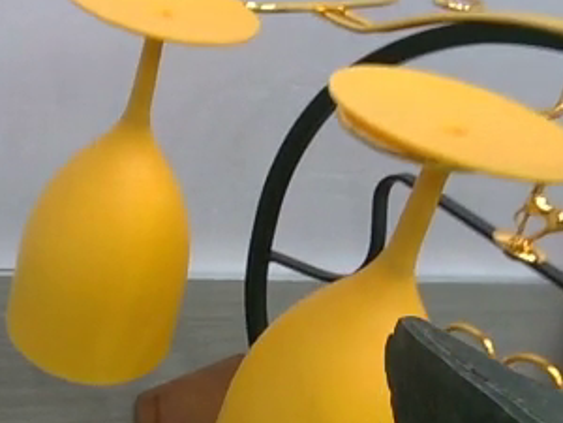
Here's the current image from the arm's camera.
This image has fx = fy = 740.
Which one is less deep in the scene, pixel (556, 34) or pixel (51, 66)? -> pixel (556, 34)
How far off is pixel (458, 102) from whoever took this picture? -> 236 millimeters
Let me know the depth of pixel (246, 156). -> 566 millimeters
Estimate the camera's range to pixel (520, 281). -> 744 millimeters
how far away is pixel (121, 241) from the camera in this shot -> 296 millimeters
Estimate depth: pixel (400, 134). -> 192 millimeters
